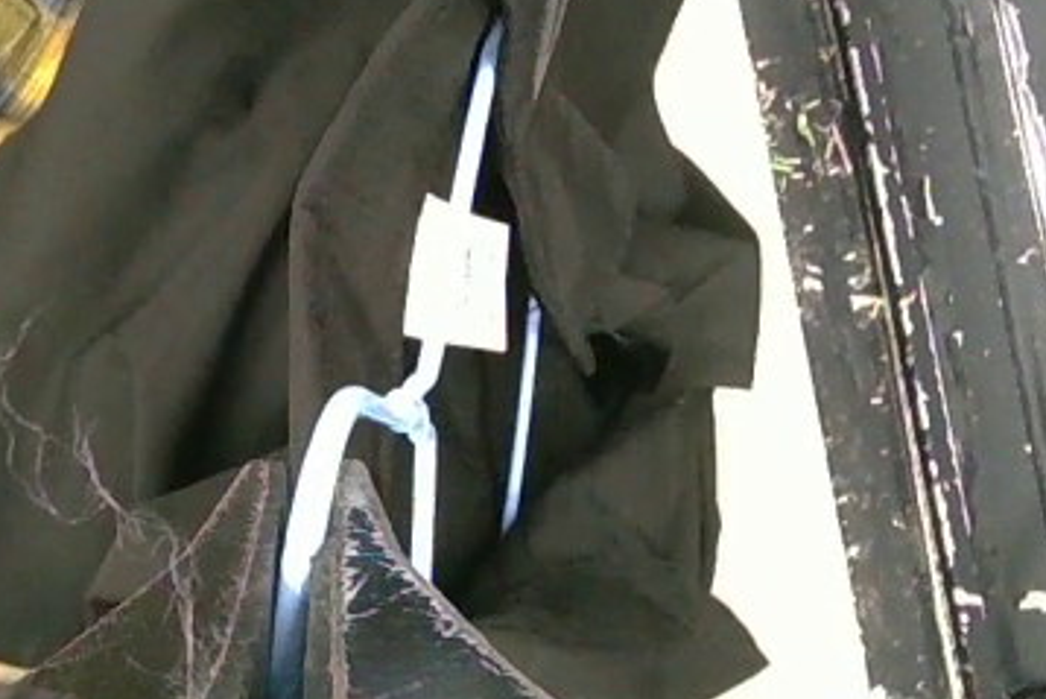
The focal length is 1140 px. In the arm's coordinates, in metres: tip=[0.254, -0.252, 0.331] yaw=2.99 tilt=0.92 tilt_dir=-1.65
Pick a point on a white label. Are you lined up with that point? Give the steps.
White label: at (457, 270)
Going straight down, the gripper lands at: (415, 421)
Error right in the picture ≈ 0.019 m
Error up in the picture ≈ 0.039 m
Picture right, in the arm's axes = (cos(yaw), sin(yaw)) = (cos(2.99), sin(2.99)) = (-0.989, 0.151)
Picture up, in the arm's axes = (-sin(yaw), cos(yaw)) = (-0.151, -0.989)
Move = error right × picture right + error up × picture up = 0.019 × (-0.989, 0.151) + 0.039 × (-0.151, -0.989) = (-0.025, -0.036) m
New position = tip + move = (0.254, -0.252) + (-0.025, -0.036) = (0.229, -0.288) m
Length of the move = √((-0.025)² + (-0.036)²) = 0.044 m
Lined up (within 0.02 m)? 0.044 ≥ 0.02, so no
